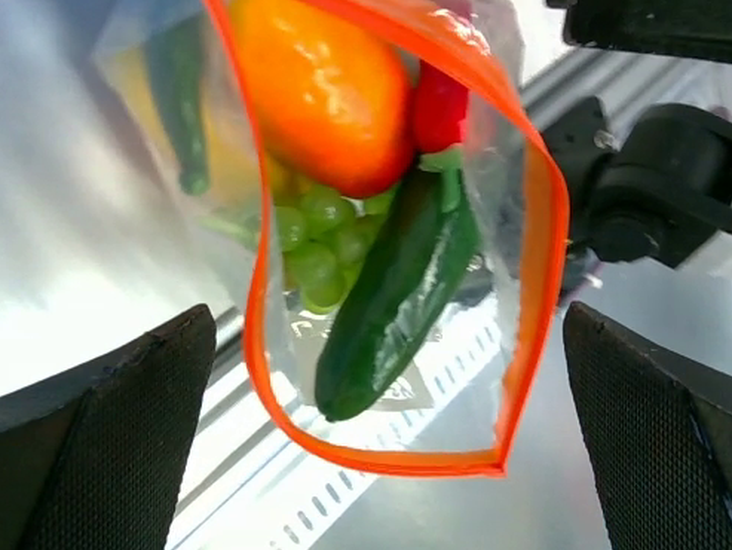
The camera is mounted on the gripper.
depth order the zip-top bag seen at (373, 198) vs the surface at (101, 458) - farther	The zip-top bag seen at (373, 198)
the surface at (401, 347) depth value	23.0cm
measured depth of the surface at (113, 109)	26.7cm
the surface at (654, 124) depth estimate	32.2cm
